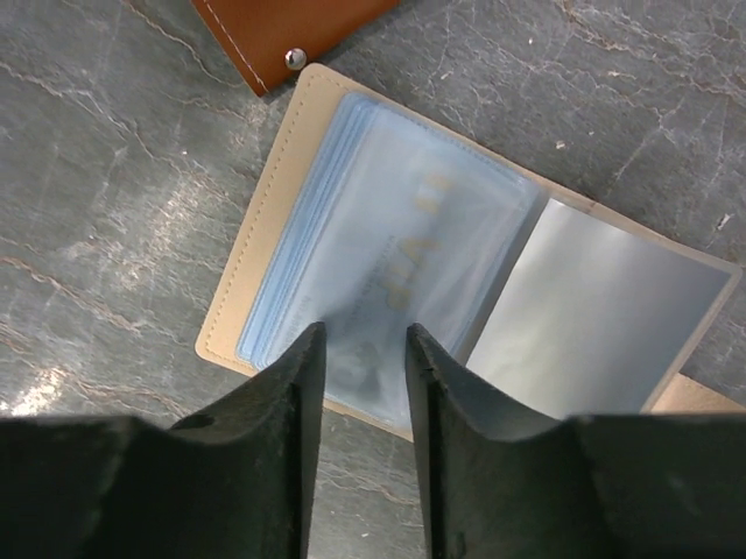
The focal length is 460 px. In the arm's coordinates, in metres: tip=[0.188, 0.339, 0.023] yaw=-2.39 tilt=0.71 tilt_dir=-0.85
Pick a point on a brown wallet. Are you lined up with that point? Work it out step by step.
Brown wallet: at (293, 23)
Spot straight below the gripper: (364, 331)
Error right in the picture ≈ -0.019 m
Error up in the picture ≈ 0.093 m
Picture right, in the arm's axes = (cos(yaw), sin(yaw)) = (cos(-2.39), sin(-2.39)) = (-0.731, -0.683)
Picture up, in the arm's axes = (-sin(yaw), cos(yaw)) = (0.683, -0.731)
Move = error right · picture right + error up · picture up = -0.019 · (-0.731, -0.683) + 0.093 · (0.683, -0.731) = (0.077, -0.055) m
Target = tip + move = (0.188, 0.339) + (0.077, -0.055) = (0.265, 0.284) m
Length of the move = √(0.077² + (-0.055)²) = 0.095 m
Lined up (within 0.02 m)? 0.095 ≥ 0.02, so no
